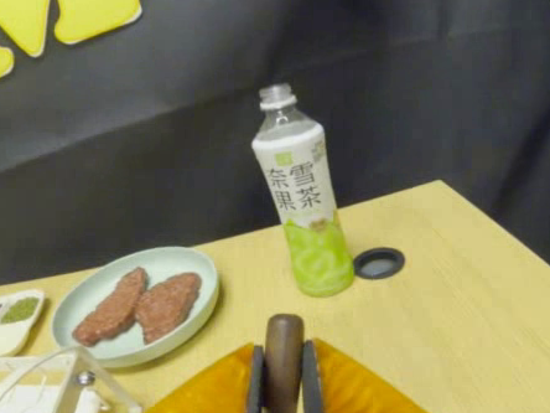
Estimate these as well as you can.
Q: is the table at column 380, row 263 nearer to camera compared to the tea bottle at column 305, row 210
A: no
Q: is the spot at column 497, row 32 nearer to camera compared to the spot at column 414, row 236
A: no
Q: is the spot at column 351, row 153 nearer to camera compared to the spot at column 228, row 244
A: no
